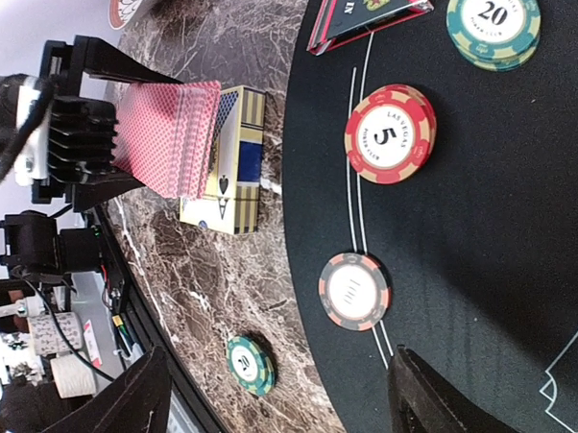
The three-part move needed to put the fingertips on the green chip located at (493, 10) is 0.085 m right, 0.115 m up and 0.058 m forward.
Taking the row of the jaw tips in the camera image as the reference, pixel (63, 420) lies below it.
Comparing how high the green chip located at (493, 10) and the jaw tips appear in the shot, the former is higher.
